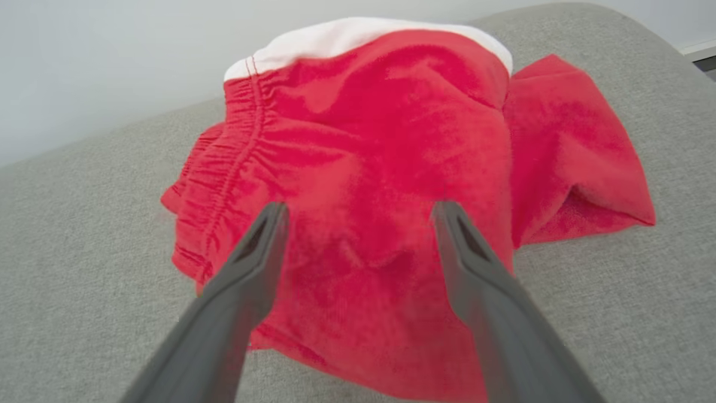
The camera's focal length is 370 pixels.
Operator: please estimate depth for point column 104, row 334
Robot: approx. 199 mm
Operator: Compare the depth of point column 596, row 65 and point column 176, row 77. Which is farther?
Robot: point column 176, row 77
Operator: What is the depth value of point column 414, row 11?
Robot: approx. 379 mm
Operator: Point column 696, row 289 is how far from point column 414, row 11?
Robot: approx. 330 mm
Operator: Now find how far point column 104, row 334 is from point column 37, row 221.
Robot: approx. 119 mm
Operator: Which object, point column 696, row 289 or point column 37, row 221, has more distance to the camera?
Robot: point column 37, row 221
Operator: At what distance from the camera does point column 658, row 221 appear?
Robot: approx. 188 mm
